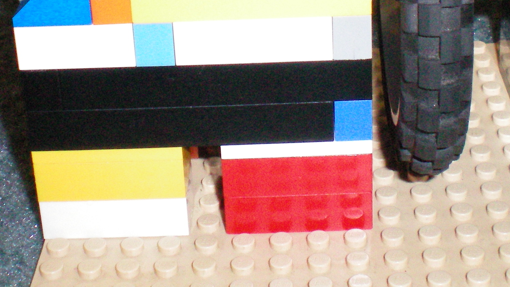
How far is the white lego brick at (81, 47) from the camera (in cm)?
23.4
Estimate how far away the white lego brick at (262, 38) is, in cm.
23.3
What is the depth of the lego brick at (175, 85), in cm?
23.7
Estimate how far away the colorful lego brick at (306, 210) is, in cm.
25.2
